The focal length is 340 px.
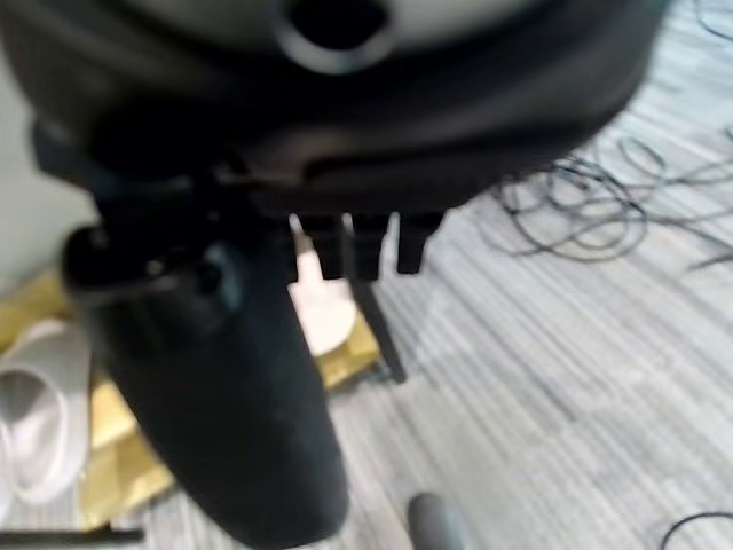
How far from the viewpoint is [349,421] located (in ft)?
1.965

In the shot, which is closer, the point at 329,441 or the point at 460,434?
the point at 329,441

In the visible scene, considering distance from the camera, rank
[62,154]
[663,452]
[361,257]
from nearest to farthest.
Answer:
[62,154] < [361,257] < [663,452]

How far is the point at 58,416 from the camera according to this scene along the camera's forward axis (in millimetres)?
377

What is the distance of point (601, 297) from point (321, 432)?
2.139 feet

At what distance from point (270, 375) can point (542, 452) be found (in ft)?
1.817

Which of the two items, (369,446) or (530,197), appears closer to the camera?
(369,446)

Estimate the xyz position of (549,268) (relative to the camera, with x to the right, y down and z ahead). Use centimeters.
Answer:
(33.7, -3.2, 64.1)

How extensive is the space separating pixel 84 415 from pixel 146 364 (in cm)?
44.9

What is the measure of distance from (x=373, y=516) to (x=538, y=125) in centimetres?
59.2

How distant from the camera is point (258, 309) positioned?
0.219 feet

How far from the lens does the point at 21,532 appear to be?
0.407m

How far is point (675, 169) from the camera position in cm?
68.1

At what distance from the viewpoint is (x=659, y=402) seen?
497mm

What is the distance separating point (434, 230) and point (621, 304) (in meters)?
0.630

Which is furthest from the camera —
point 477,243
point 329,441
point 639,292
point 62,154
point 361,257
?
point 477,243

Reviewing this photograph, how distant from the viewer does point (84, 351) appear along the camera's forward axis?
43.1 cm

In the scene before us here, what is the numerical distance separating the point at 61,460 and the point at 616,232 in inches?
34.65

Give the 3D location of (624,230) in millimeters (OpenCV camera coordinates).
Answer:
(478, -102, 642)

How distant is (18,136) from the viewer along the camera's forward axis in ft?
1.164

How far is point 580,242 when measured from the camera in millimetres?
652

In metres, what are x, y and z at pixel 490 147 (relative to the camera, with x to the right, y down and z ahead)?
(0.019, -0.021, 0.052)

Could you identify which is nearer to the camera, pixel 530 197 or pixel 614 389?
pixel 614 389
